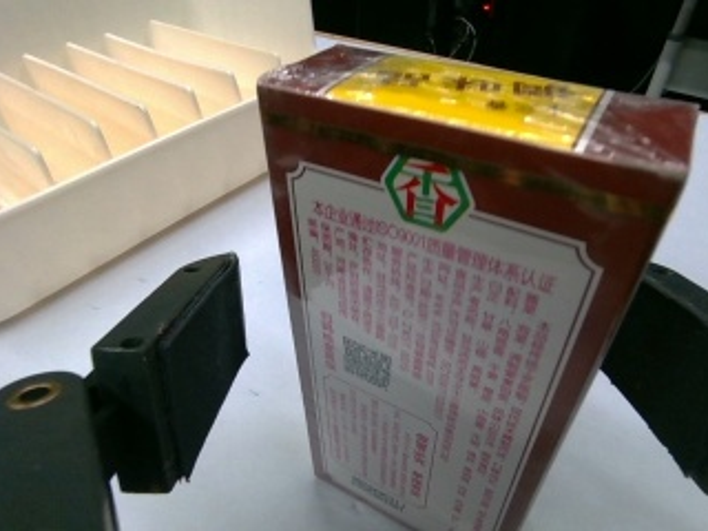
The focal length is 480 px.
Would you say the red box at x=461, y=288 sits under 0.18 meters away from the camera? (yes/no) Yes
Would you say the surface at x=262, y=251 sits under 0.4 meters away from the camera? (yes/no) Yes
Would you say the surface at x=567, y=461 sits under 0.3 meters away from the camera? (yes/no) Yes
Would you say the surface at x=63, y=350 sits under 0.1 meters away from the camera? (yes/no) No
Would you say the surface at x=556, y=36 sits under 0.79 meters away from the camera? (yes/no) No
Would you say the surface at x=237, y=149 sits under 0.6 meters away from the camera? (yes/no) Yes
